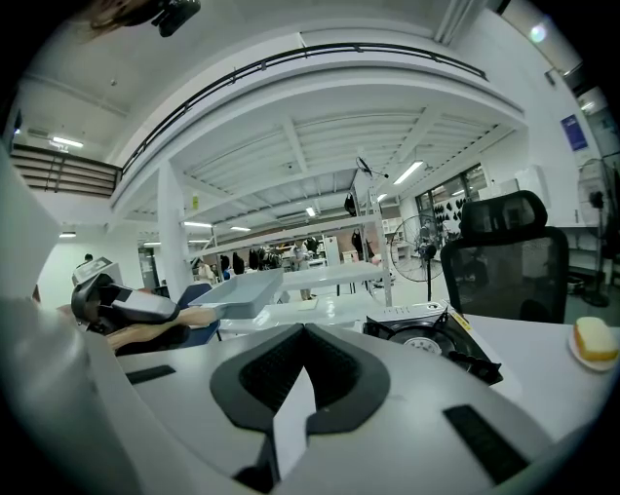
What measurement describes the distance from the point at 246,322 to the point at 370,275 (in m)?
1.308

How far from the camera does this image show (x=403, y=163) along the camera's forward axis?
2.775 metres

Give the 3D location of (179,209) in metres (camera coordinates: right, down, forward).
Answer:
(-1.550, -0.474, 1.399)

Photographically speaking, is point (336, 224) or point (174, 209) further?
point (174, 209)

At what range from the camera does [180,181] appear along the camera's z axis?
142.9 cm

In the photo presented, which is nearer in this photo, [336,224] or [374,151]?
[336,224]

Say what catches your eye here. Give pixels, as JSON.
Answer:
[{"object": "pan", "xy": [238, 289]}, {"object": "stove", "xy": [427, 333]}]

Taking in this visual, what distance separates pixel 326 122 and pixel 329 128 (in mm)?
145

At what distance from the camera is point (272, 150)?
6.849ft

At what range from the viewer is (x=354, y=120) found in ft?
5.441

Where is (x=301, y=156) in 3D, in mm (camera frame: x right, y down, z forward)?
(-125, -1431, 2118)

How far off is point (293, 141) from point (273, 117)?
0.541 metres

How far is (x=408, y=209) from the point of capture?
4.080 m

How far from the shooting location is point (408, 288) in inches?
107.40

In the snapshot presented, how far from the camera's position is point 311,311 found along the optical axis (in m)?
1.431

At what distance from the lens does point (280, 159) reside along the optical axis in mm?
2388

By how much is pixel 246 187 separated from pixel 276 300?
2.597 metres

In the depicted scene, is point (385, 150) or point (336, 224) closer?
point (336, 224)
